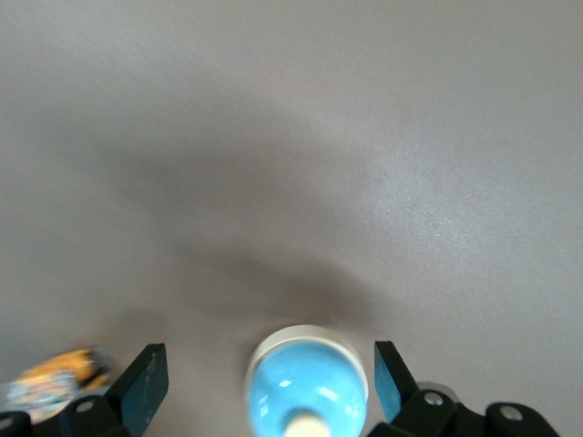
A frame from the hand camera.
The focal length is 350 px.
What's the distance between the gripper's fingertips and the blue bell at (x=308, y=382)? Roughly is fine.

2 centimeters

